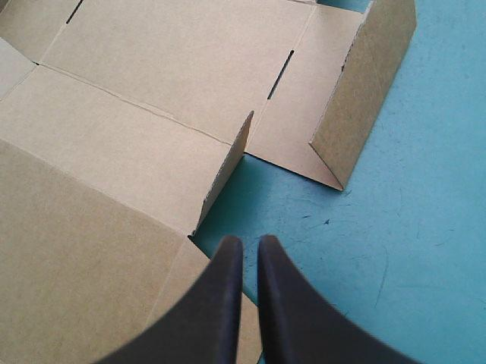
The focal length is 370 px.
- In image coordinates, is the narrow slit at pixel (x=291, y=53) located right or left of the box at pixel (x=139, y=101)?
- right
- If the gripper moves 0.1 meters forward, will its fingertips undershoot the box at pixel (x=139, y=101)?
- yep
